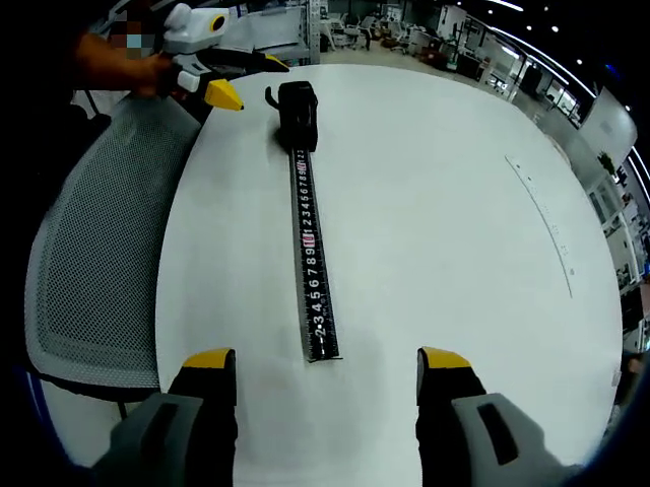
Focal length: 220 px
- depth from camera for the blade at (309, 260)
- 0.180 metres.
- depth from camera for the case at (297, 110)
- 0.211 metres.
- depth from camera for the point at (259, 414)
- 0.135 metres.
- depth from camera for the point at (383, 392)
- 0.146 metres.
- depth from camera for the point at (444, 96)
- 0.382 metres.
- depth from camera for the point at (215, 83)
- 0.145 metres.
